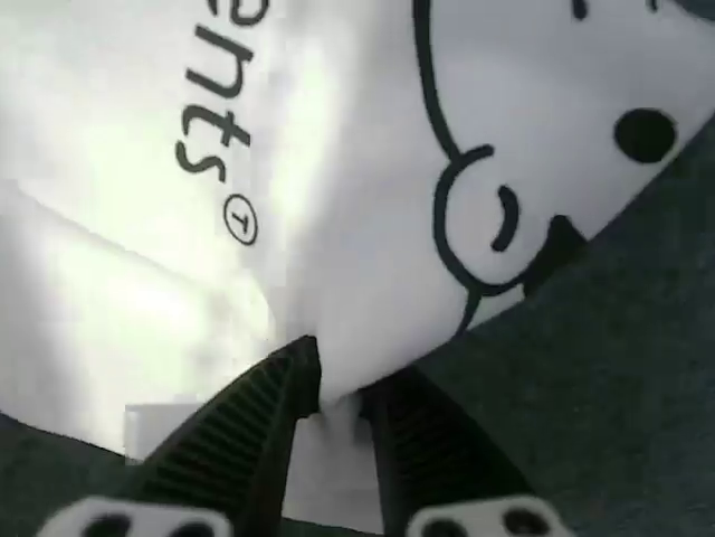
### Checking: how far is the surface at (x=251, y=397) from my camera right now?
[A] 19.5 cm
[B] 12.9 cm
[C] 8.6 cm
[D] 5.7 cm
B

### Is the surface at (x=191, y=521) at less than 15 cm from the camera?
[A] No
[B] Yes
B

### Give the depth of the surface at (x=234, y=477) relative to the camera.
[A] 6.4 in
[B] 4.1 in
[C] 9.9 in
B

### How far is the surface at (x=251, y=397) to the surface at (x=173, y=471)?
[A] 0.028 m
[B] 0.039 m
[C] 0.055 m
A

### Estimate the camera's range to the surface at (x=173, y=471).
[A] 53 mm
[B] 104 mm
B

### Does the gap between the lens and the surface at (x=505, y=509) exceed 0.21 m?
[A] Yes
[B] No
B

